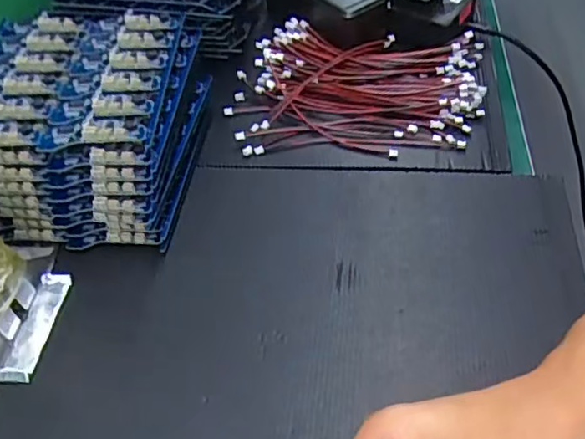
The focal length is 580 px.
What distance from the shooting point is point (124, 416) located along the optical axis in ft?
1.09

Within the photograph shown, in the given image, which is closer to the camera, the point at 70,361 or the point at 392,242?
the point at 70,361

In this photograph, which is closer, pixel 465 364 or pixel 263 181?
pixel 465 364

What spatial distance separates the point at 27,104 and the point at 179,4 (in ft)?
0.55

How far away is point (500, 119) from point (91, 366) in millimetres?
361

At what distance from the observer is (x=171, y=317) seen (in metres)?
0.38

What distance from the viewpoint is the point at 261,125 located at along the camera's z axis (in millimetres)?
489

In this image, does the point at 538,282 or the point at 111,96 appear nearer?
the point at 538,282

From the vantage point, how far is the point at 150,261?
1.351 ft

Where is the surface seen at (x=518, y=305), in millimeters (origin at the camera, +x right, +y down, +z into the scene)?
(148, 56, 359)

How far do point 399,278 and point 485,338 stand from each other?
0.232 feet

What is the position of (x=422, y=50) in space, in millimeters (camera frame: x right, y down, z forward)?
(117, -149, 518)

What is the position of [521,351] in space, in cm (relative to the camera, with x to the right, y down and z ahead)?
(14.1, 8.1, 33.4)

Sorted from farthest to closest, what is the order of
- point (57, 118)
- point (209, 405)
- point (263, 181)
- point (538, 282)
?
point (263, 181)
point (57, 118)
point (538, 282)
point (209, 405)

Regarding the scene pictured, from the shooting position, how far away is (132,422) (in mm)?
330

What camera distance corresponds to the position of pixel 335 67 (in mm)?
513

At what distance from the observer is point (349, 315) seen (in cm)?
36.6

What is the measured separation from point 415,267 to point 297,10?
11.27 inches

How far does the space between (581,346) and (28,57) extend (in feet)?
1.32

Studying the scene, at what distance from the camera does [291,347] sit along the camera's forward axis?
1.168ft

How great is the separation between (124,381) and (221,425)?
65mm

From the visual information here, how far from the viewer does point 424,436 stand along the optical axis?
19.4 centimetres

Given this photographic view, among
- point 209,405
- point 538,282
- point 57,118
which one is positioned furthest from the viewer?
point 57,118
